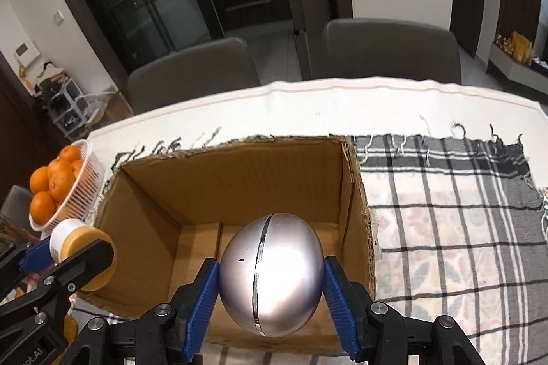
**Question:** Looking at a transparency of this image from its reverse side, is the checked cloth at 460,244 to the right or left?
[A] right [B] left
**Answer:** B

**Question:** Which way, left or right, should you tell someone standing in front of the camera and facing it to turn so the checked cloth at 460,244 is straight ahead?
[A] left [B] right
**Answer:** A

